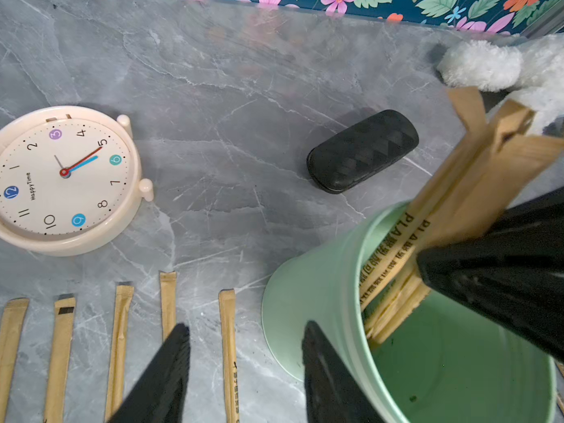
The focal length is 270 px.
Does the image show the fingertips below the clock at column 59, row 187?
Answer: yes
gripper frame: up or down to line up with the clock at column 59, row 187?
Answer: down
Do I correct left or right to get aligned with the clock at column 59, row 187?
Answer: left
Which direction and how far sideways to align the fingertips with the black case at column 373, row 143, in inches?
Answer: right 5.6 inches
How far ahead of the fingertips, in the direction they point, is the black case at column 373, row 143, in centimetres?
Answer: ~23.7 centimetres
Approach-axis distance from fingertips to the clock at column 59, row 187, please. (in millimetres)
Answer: ~142 millimetres
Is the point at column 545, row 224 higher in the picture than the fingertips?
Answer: yes
